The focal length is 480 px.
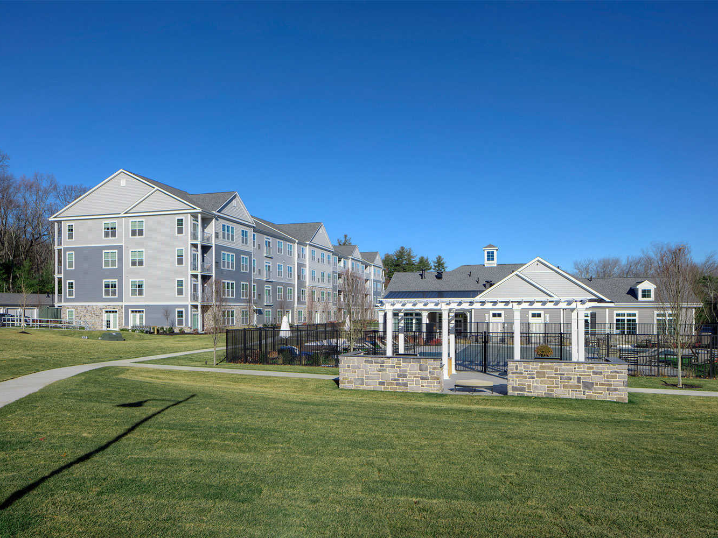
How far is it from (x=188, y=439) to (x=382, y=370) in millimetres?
7244

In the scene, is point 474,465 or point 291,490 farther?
point 474,465

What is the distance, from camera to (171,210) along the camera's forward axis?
137ft

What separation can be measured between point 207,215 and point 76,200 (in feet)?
43.7

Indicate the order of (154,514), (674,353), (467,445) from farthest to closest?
1. (674,353)
2. (467,445)
3. (154,514)

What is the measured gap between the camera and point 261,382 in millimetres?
15322

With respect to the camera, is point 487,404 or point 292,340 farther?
point 292,340

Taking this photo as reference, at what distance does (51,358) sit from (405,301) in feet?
46.6

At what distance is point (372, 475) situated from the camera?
6230mm

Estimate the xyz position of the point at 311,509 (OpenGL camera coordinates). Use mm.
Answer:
(-509, -2587, -5139)

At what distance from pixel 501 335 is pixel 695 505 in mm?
28113

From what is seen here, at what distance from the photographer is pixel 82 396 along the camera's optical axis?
10.6m

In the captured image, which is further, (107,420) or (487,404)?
(487,404)

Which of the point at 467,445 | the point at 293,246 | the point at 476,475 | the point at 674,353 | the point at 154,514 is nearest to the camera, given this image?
the point at 154,514

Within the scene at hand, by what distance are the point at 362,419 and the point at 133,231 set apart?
39.4 metres

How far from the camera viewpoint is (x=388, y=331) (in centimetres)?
1542

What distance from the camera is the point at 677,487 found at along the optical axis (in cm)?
601

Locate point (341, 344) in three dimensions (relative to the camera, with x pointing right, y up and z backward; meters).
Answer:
(-0.89, -3.74, -23.81)

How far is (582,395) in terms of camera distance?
1271 centimetres

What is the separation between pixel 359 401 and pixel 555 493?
22.4ft

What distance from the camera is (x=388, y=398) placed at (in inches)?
500

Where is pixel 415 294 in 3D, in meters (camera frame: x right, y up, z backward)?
(5.32, -2.42, -45.10)

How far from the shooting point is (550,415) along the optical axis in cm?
1064
